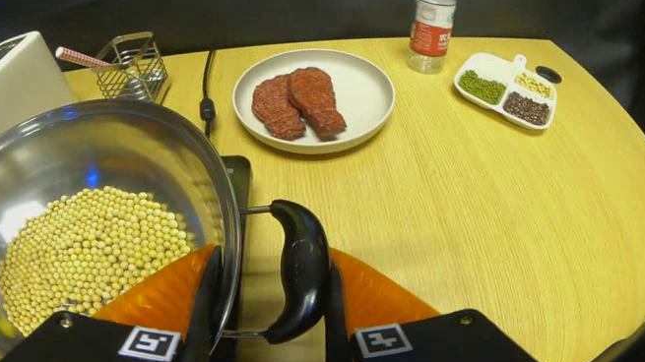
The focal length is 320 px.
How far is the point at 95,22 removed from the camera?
0.366 metres

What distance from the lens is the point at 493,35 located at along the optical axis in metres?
0.519

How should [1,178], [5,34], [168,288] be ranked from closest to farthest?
1. [168,288]
2. [1,178]
3. [5,34]

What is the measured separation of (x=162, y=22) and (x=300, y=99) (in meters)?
0.304

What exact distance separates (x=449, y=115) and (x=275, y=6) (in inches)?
12.97

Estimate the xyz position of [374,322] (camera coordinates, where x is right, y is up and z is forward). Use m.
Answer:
(0.019, -0.053, 0.094)

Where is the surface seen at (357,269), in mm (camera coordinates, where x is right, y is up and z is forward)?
(16, -44, 132)

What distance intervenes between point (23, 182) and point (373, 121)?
1.224ft

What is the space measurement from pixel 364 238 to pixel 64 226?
0.256m

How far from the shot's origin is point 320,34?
48.4 centimetres

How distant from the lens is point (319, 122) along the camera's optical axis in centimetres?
34.0

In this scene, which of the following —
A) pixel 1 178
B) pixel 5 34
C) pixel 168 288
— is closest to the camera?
pixel 168 288

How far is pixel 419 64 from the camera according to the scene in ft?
1.405

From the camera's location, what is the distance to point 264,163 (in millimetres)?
334

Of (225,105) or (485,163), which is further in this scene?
(225,105)

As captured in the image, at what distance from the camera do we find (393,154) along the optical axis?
34.2 cm

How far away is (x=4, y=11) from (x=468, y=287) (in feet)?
2.712

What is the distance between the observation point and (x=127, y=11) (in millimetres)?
371

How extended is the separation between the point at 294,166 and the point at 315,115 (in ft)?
0.229

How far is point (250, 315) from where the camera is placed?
0.230 metres

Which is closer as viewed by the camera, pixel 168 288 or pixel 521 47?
pixel 168 288

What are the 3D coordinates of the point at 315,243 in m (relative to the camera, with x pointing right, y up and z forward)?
(-0.002, -0.031, 0.136)

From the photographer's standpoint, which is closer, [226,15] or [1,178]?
[1,178]
